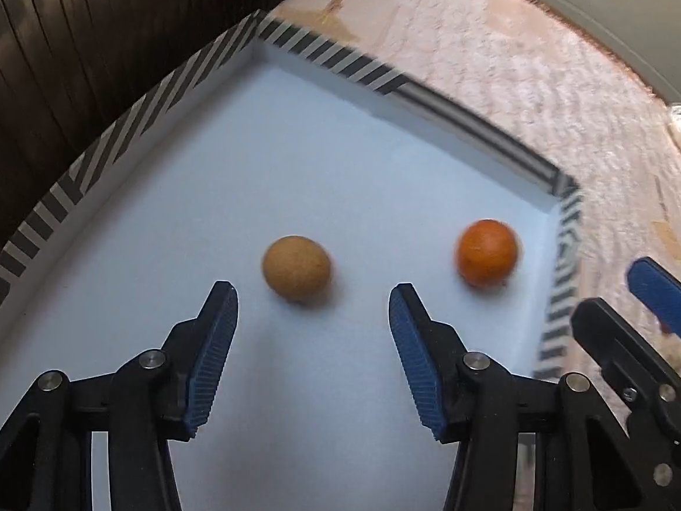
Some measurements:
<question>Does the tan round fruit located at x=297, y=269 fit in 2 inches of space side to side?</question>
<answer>Yep</answer>
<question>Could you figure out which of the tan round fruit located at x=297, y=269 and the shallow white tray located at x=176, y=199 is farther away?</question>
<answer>shallow white tray</answer>
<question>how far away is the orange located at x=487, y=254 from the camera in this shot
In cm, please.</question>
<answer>14.5</answer>
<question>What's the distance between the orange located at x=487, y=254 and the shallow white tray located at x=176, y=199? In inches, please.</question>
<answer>5.8</answer>
